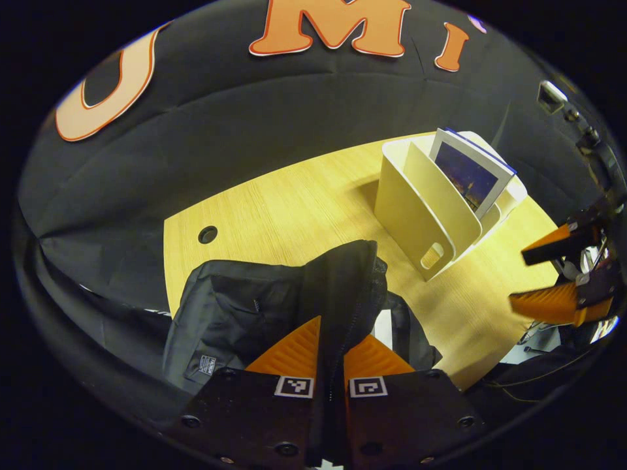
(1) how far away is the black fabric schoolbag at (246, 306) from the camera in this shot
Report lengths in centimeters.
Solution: 32.0 centimeters
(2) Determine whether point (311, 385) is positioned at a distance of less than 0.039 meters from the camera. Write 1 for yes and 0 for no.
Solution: 0
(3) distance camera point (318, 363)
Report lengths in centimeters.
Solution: 8.2 centimeters
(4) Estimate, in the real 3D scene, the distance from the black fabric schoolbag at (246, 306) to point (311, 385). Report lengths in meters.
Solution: 0.289 meters
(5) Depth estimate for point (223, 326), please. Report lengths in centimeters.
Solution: 29.7 centimeters
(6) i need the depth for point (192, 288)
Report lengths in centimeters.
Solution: 32.1 centimeters
